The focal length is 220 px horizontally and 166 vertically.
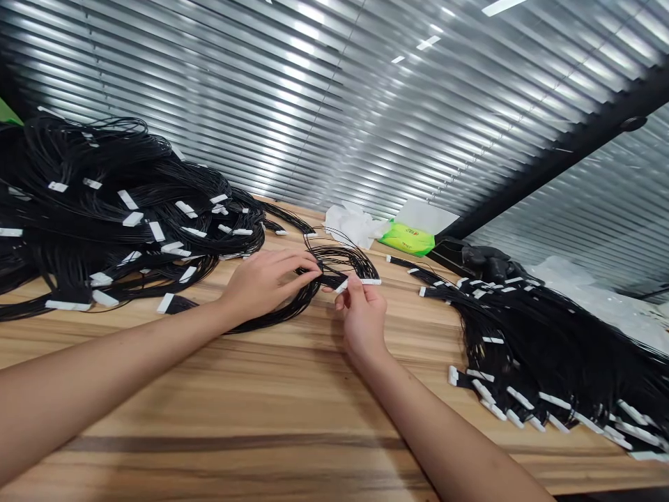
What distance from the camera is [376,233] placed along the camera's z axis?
57.1 centimetres

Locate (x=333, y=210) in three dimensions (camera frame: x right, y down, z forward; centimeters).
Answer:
(-0.6, -13.2, 54.6)

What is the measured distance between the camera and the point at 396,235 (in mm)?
573

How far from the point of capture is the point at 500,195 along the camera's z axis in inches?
25.02

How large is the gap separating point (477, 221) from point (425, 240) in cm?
21.0

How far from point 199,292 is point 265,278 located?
0.366 feet

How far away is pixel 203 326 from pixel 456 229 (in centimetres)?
73.5

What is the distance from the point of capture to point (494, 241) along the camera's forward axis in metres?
0.818

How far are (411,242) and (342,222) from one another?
19.8cm

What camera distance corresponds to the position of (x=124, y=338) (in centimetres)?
16.8

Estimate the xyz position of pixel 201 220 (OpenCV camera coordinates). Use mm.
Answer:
(-180, -54, 278)

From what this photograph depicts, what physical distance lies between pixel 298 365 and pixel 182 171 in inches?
14.54

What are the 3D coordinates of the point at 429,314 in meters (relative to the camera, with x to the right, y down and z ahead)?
(0.176, 0.159, 0.435)

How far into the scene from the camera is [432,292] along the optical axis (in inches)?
18.66

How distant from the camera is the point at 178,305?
237 mm

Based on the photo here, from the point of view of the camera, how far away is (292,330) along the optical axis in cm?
28.3

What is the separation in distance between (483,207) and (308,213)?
49.7cm

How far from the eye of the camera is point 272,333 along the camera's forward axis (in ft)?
0.881
